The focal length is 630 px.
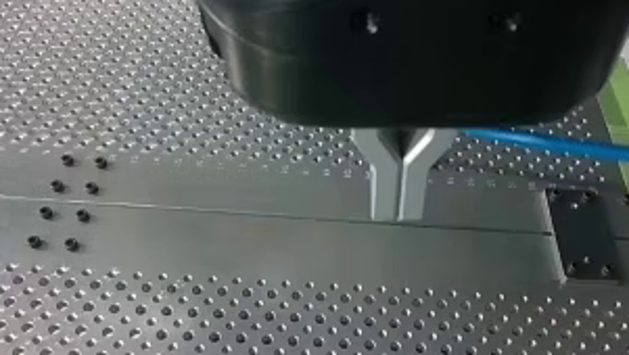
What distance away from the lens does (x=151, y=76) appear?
2.225 feet

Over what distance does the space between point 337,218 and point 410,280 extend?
0.288 feet

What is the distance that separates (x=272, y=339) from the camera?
0.49 metres

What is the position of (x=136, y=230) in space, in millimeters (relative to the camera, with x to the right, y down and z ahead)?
(-151, 46, 551)

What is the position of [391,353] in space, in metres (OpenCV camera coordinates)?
(0.060, 0.136, 0.487)

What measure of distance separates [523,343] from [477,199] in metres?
0.15

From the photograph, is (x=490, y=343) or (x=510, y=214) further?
(x=510, y=214)

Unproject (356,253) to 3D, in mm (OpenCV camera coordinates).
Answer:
(36, 66, 546)

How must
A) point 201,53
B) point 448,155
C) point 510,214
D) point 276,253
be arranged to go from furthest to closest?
point 201,53, point 448,155, point 510,214, point 276,253

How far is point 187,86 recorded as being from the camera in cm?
67.0

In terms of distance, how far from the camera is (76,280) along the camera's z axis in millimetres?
518

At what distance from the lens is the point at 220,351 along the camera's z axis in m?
0.48

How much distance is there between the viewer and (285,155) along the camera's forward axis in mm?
614

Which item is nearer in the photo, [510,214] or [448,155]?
[510,214]

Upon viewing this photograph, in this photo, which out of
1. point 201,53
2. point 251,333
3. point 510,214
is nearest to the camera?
point 251,333

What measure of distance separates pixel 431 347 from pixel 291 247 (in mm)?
144

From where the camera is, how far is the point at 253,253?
0.54m

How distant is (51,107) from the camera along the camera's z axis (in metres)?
0.64

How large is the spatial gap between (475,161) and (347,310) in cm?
21.1

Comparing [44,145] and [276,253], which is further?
[44,145]

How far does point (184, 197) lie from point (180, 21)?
0.26m

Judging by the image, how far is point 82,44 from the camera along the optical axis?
70.4cm

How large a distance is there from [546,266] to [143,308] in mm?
340
